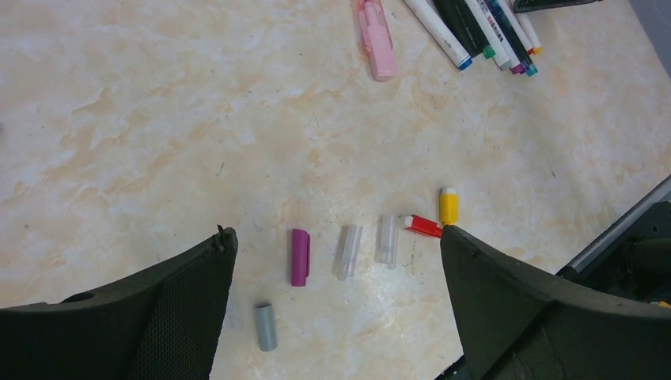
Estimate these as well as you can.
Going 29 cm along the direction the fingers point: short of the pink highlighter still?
no
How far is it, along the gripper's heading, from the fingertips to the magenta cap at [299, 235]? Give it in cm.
5.7 cm forward.
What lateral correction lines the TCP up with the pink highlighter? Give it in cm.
3.3 cm to the right or so.
